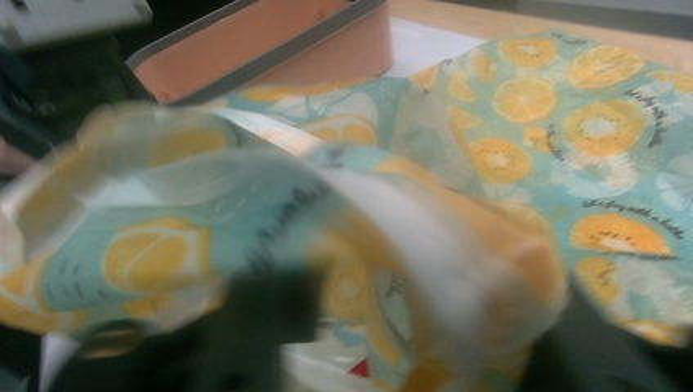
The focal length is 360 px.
the spot at (363,64) depth from viewpoint (cm): 37.3
point-to-point distance the spot at (183,74)–the spot at (59,146) (cm): 31.5
the spot at (500,89) camera depth (cm): 30.2
deeper object, the spot at (67,141) vs the spot at (183,74): spot at (183,74)
distance from camera to the spot at (567,35) (cm): 31.2
